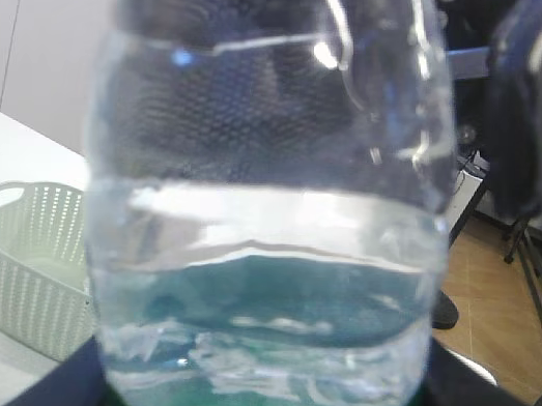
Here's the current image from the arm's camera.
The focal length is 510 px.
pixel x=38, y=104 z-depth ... 51.8 inches
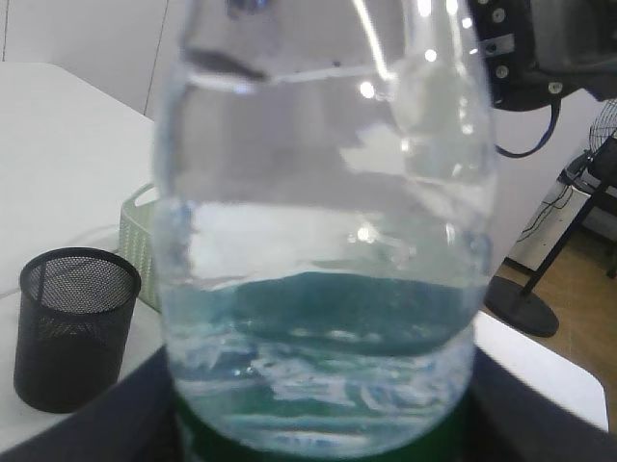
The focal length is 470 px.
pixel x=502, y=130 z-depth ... 60.5 inches
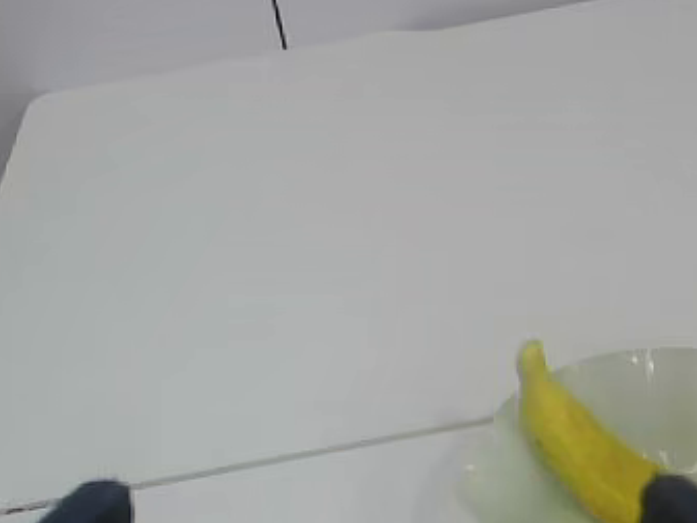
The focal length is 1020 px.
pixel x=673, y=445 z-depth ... 22.7 inches
